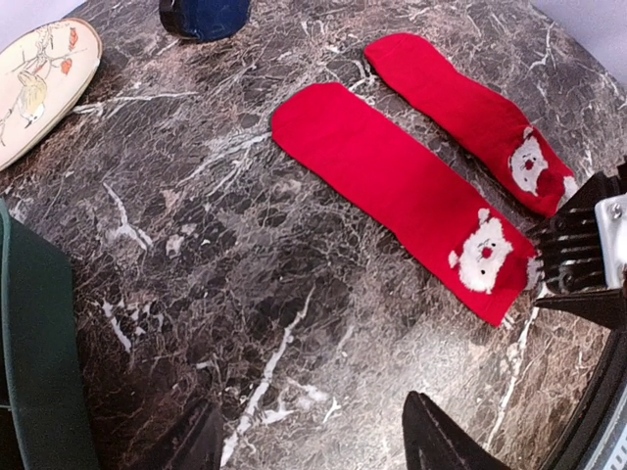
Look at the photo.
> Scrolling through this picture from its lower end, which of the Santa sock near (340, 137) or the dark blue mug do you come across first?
the Santa sock
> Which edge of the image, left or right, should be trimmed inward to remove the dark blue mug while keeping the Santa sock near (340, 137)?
left
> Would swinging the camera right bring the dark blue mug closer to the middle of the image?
no
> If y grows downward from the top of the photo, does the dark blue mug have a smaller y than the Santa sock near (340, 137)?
yes
